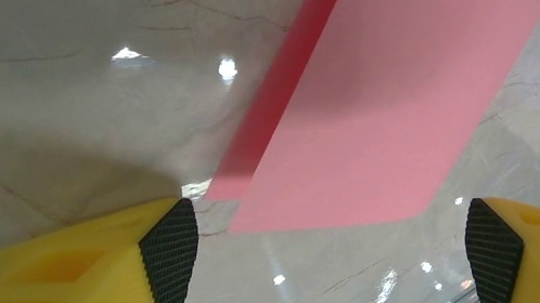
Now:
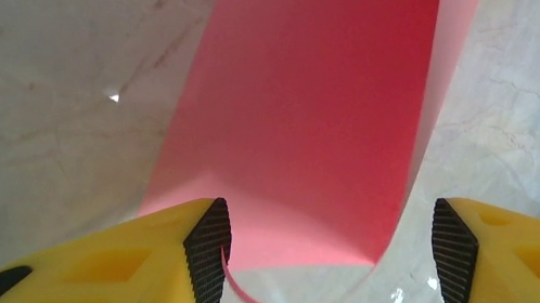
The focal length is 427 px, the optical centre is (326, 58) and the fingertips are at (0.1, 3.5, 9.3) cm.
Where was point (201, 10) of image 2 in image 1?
out of view
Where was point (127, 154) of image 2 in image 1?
[251, 43]
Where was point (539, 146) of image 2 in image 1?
out of view
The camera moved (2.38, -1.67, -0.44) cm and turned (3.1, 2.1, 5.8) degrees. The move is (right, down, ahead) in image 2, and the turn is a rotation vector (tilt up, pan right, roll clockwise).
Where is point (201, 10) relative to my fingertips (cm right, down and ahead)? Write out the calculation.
Match in image 1: out of view, so can't triangulate
Estimated depth ≈ 8.7 cm
Right of the camera = (x - centre x) * depth / focal length = (201 - 326) * 8.7 / 427 = -2.5 cm
Down from the camera = (y - centre y) * depth / focal length = (10 - 58) * 8.7 / 427 = -1.0 cm
From the fingertips = (right, down, depth) - fingertips = (-2.5, -1.0, 8.7) - (0.1, 3.5, 9.3) = (-2.6, -4.5, -0.6) cm
Between the fingers? no
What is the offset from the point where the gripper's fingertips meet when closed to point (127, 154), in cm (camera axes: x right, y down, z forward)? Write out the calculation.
Match in image 1: (251, 43)
Lens distortion: small
With the camera's turn undone = (251, 43) rotated by (-3.1, -2.1, -5.8) degrees = (235, 75)
Parallax in x = 235 - 127 = 108 px
Pixels from centre = 235 - 326 = -91 px
Depth = (focal length * move right - pixels from centre * move ahead) / parallax = (427 * 2.38 - (-91) * (-0.44)) / 108 = (1016.26 - 40.04) / 108 = 976.22 / 108 = 9.0 cm
Right of the camera = (x - centre x) * depth / focal length = (127 - 326) * 9.0 / 427 = -4.2 cm
Down from the camera = (y - centre y) * depth / focal length = (154 - 58) * 9.0 / 427 = 2.0 cm
From the fingertips = (right, down, depth) - fingertips = (-4.2, 2.0, 9.0) - (0.1, 3.5, 9.3) = (-4.3, -1.5, -0.3) cm
Between the fingers? maybe
